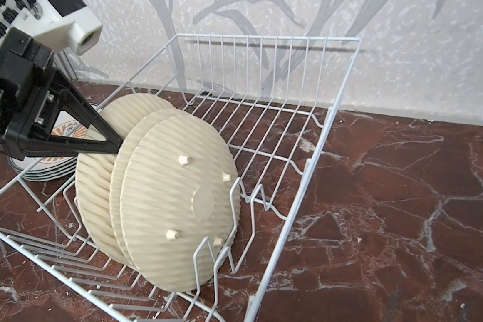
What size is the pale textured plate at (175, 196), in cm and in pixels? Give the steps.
Real span ≈ 16.8 cm
Opposite edges: (137, 267), (217, 132)
Span in pixels = √((217 − 137)² + (267 − 132)²) = 157 px
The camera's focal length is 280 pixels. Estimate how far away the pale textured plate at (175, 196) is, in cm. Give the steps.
Distance from the camera = focal length × real span ÷ span in pixels = 280 × 16.8 ÷ 157 = 30.0 cm
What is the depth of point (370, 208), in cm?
36.3
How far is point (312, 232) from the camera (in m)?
0.357
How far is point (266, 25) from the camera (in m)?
0.504
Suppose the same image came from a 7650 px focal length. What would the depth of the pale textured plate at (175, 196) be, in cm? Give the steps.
Distance from the camera = focal length × real span ÷ span in pixels = 7650 × 16.8 ÷ 157 = 818.6 cm
